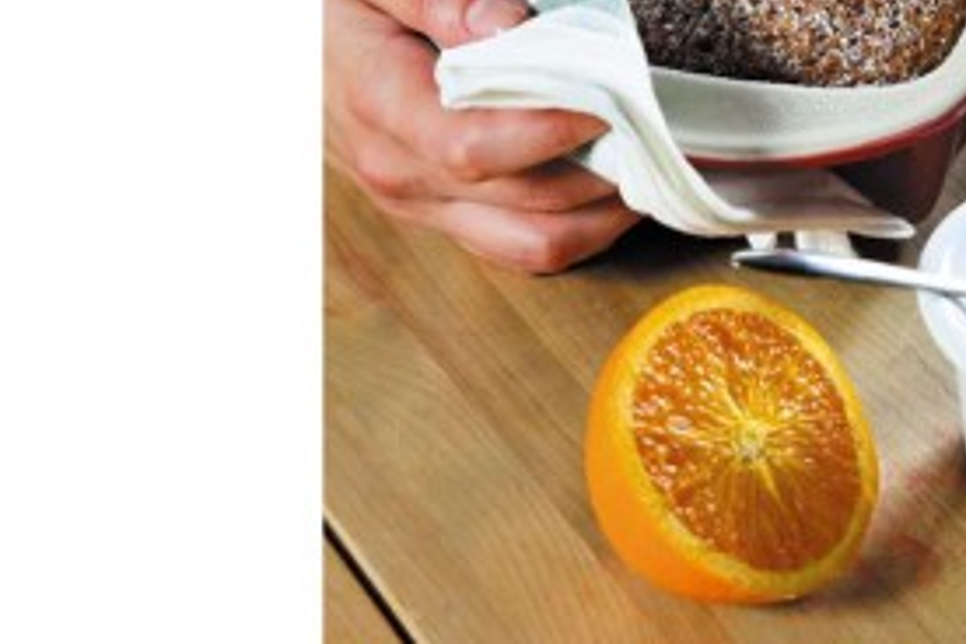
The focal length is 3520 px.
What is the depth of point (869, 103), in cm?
83.4
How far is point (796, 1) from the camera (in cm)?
86.1
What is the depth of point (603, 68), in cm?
81.1
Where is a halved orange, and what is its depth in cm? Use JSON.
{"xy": [729, 449], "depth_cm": 80.4}
